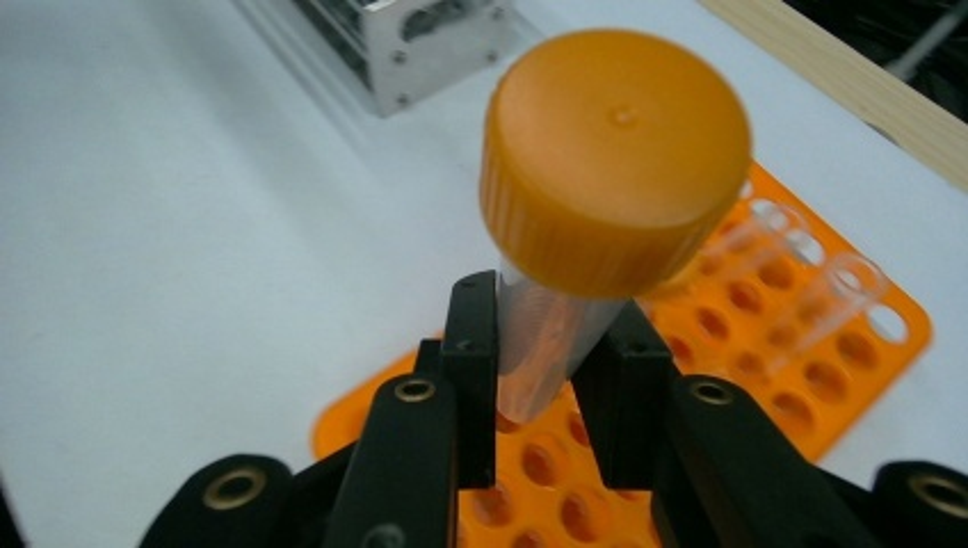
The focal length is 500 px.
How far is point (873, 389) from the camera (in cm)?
19.8
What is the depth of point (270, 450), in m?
0.218
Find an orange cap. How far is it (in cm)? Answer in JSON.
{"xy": [617, 133], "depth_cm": 4.4}
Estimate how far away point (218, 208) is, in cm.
27.1
